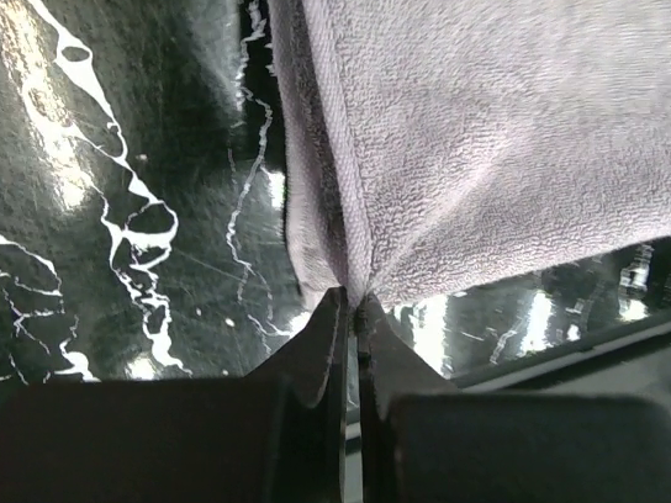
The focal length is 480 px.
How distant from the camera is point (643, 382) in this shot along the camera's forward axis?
1.210ft

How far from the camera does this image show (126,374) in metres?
0.218

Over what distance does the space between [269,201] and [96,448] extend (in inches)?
6.66

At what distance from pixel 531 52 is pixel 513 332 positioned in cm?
16.9

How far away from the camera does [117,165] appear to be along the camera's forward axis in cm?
17.3

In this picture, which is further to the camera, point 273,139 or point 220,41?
point 273,139

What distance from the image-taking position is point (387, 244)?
0.557 ft

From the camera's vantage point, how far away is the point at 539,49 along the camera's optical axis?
0.615ft

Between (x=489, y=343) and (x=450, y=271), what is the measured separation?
0.111 metres

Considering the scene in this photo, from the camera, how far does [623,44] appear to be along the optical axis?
0.654 feet

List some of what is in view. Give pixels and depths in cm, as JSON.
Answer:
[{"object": "grey cloth", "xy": [518, 126], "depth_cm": 19.5}]

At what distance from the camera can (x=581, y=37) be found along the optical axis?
19.2 centimetres

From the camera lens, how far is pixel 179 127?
17.2 centimetres

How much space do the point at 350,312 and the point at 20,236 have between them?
128 millimetres

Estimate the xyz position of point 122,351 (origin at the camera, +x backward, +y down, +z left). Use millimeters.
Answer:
(-212, 43, 91)

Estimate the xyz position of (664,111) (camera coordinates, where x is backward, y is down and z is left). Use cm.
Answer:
(-21.5, -6.6, -15.5)

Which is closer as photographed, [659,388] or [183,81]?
[183,81]

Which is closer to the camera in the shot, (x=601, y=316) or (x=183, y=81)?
(x=183, y=81)
